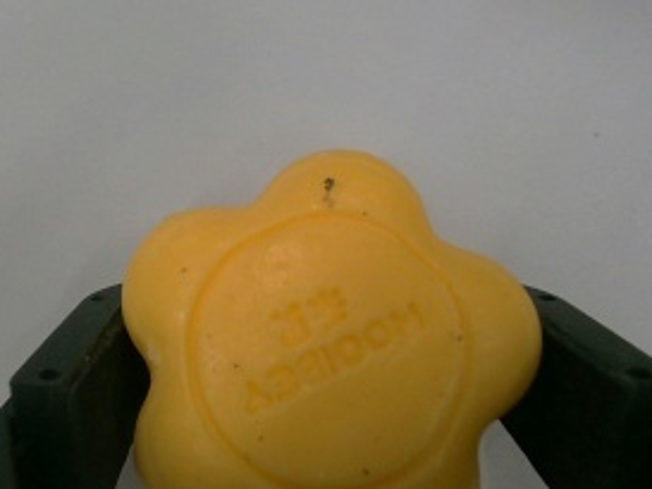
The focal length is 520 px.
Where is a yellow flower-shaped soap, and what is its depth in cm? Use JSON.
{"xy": [335, 337], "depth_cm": 6.1}
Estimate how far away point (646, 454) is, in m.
0.066
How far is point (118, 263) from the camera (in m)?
0.112
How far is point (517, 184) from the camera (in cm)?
11.3
